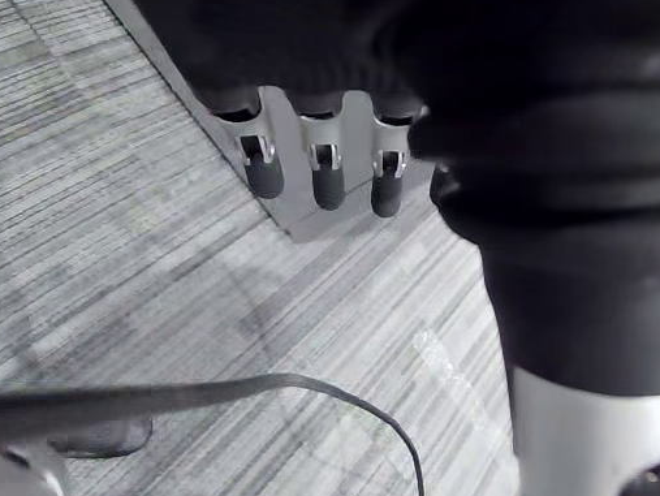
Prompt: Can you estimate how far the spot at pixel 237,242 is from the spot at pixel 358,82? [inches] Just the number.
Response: 22.7

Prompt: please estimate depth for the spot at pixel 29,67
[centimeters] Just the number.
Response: 54.6

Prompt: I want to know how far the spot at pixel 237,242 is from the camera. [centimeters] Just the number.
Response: 63.2

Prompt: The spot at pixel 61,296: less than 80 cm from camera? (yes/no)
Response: Yes

